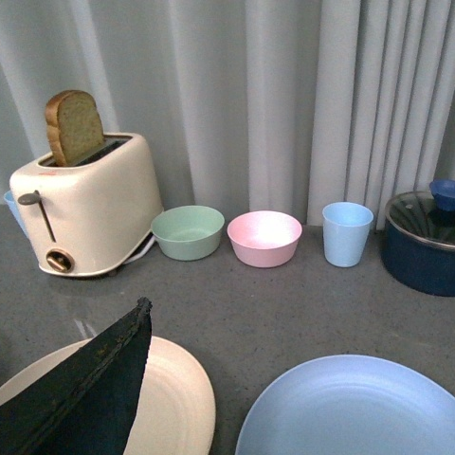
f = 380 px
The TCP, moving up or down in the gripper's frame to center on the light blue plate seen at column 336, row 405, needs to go 10.5 inches down.
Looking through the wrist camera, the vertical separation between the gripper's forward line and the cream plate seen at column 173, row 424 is 10.2 inches down.
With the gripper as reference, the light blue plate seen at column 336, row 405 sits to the right.
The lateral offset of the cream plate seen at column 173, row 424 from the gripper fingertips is 4.0 inches to the left.
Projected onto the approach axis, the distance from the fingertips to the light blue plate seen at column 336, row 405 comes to 6.3 inches.
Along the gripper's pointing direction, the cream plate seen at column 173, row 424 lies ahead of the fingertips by 5.4 inches.
